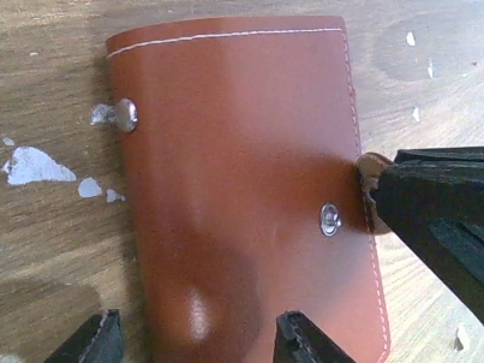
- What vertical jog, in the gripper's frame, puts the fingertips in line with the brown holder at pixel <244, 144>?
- Up: 0.035m
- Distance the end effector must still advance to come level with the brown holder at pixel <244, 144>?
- 0.021m
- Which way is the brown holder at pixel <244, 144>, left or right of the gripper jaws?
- Right
